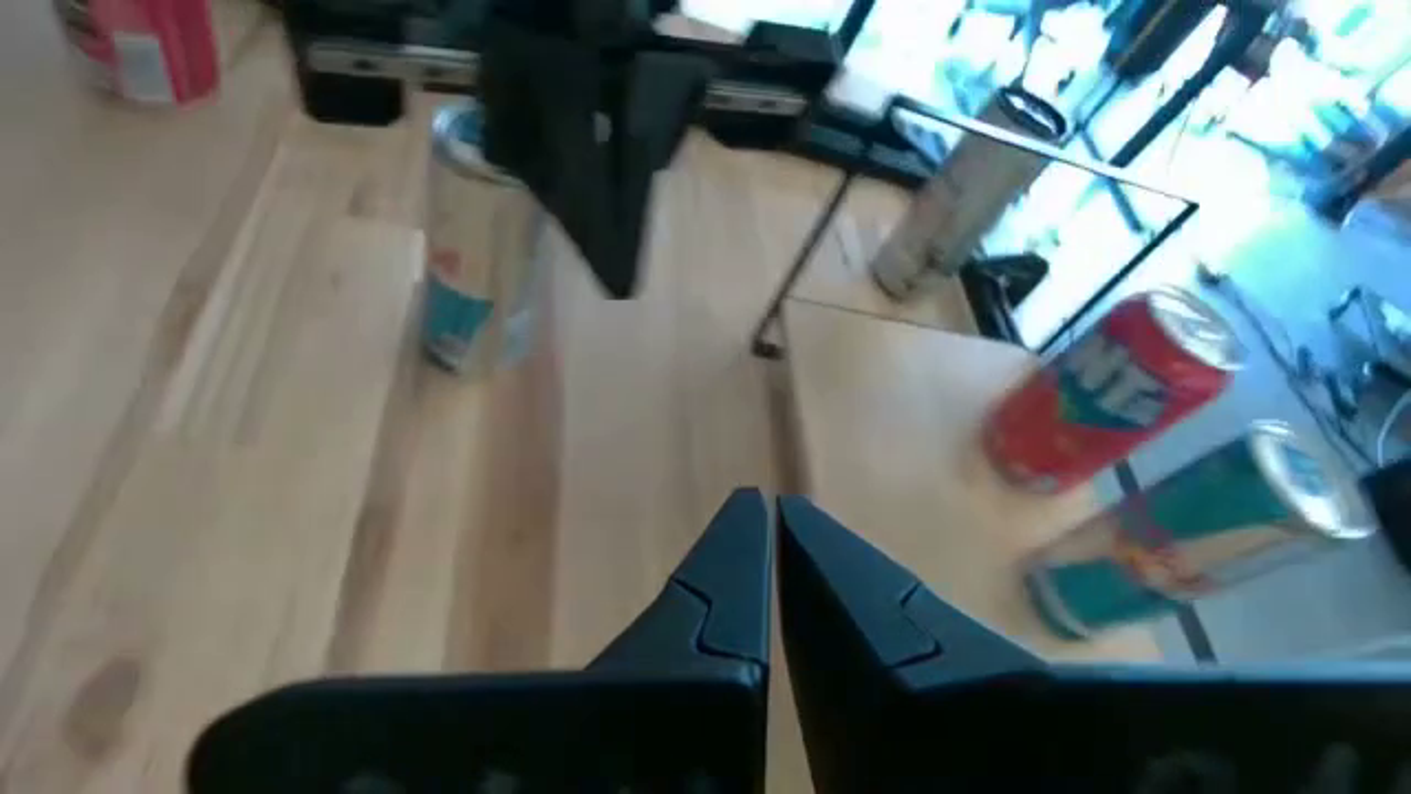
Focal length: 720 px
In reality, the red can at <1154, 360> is six centimetres wide.
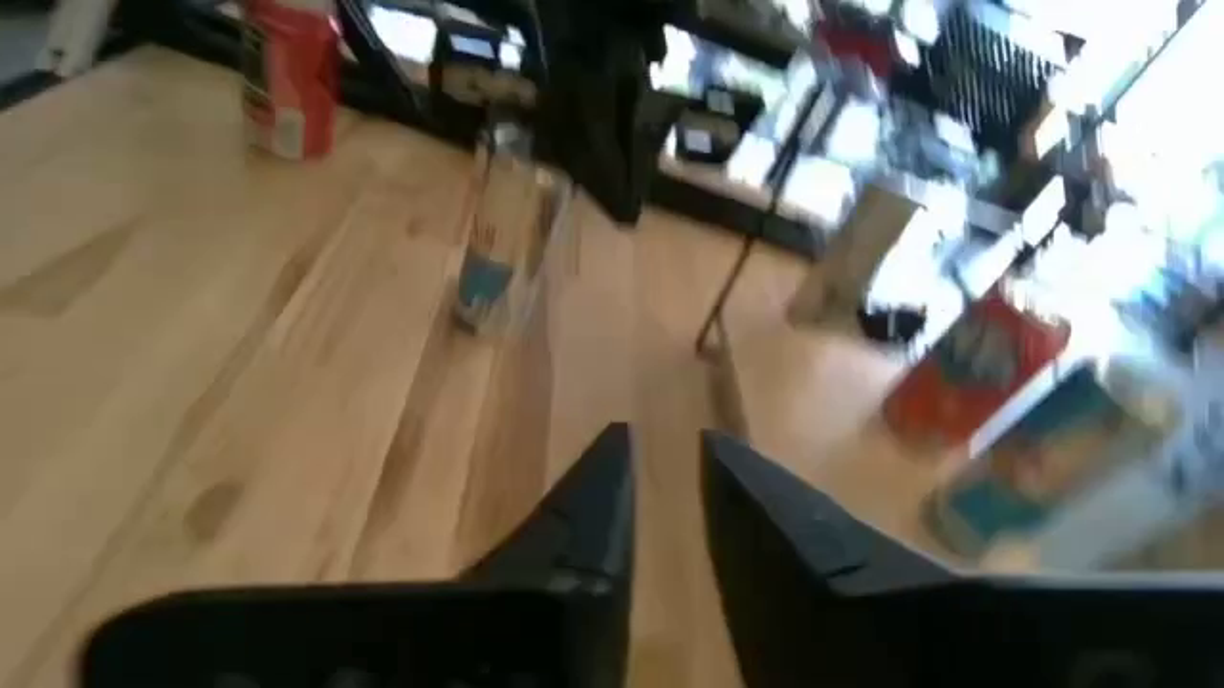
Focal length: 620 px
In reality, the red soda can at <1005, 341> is five centimetres wide.
